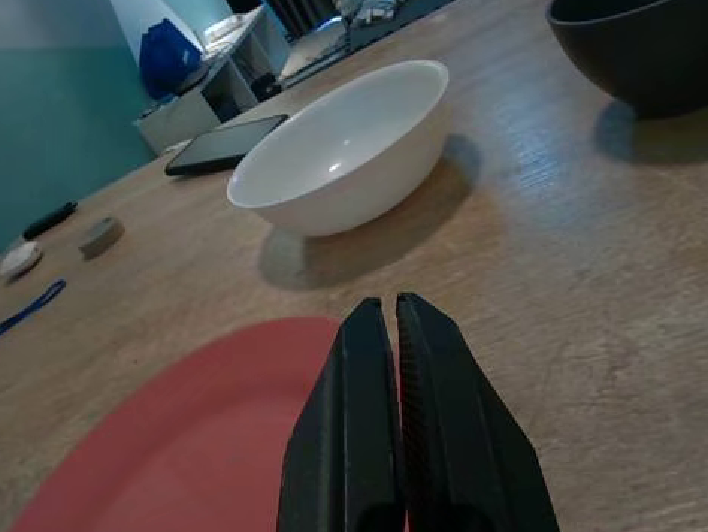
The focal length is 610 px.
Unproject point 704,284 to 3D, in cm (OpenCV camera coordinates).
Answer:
(12.2, 0.7, 22.0)

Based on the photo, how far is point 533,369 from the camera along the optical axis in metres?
0.226

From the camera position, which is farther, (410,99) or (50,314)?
(50,314)

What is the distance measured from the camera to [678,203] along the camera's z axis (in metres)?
0.258

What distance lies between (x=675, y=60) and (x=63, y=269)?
594 mm

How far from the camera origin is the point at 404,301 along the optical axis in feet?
0.347

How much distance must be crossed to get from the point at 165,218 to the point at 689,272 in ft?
1.594

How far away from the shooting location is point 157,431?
29.4 cm

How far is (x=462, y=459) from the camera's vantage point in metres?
0.071

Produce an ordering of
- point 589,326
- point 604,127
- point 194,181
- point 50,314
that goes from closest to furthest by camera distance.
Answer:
1. point 589,326
2. point 604,127
3. point 50,314
4. point 194,181

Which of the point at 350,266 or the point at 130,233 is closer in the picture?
the point at 350,266

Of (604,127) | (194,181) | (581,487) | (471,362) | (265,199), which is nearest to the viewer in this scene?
(471,362)

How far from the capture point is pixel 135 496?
27.4 centimetres

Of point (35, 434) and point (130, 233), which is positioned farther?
point (130, 233)

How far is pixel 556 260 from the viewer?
0.267 metres

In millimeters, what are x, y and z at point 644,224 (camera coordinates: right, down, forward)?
(120, -17, 258)

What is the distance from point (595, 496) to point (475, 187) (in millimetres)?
199

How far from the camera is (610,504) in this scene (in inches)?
6.94

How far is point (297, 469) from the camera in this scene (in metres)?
0.075

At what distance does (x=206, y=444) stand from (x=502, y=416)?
0.723 feet

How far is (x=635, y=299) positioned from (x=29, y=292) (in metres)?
0.614

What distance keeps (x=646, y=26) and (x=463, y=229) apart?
0.122 meters

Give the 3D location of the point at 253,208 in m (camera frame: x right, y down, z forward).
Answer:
(-0.058, -0.032, 0.348)
